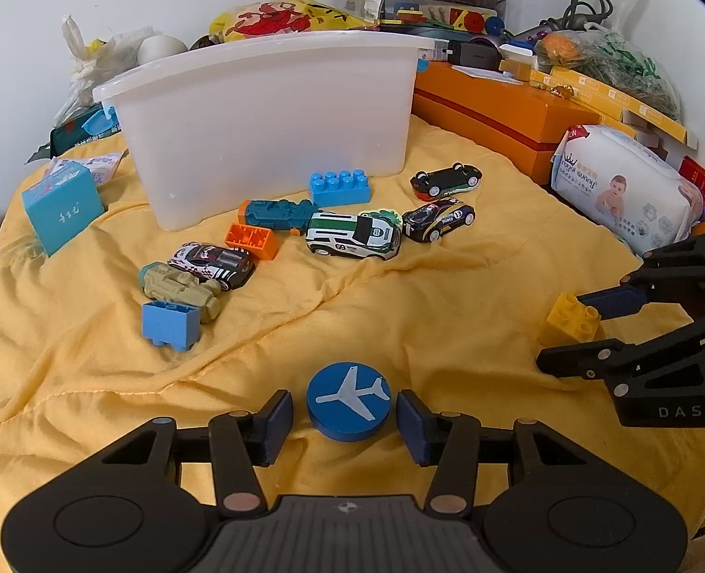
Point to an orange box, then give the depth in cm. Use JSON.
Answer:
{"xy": [499, 109], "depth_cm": 33.6}

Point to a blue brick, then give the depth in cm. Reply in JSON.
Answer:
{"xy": [339, 188], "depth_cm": 27.4}

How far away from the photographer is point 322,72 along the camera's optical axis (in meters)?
0.223

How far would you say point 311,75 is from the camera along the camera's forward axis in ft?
0.726

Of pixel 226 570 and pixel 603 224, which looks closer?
pixel 226 570

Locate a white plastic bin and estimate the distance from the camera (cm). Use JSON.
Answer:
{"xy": [274, 113], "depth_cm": 23.2}

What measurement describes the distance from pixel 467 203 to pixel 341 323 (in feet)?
0.522

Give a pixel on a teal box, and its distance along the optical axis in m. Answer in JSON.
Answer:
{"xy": [61, 212], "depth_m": 0.244}

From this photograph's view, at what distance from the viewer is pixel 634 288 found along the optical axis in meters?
0.147

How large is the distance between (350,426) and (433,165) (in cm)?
27.0

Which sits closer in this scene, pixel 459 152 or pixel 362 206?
pixel 362 206

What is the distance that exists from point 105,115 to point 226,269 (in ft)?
0.577

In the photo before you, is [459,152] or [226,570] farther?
[459,152]

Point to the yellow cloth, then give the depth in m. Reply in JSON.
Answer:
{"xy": [391, 315], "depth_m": 0.185}

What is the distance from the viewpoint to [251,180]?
0.864 ft

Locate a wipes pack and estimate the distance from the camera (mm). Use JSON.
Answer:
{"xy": [626, 193], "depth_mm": 249}

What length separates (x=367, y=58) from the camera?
0.228 metres

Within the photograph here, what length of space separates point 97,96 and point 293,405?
0.750 feet

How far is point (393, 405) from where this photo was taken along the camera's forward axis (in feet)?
0.490

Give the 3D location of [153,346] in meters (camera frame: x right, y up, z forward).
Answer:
(-0.110, -0.031, 0.169)

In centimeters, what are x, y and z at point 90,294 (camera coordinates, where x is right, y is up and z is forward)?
(-18.2, -0.1, 19.4)

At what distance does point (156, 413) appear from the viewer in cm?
14.3

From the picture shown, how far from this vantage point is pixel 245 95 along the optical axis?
212 millimetres
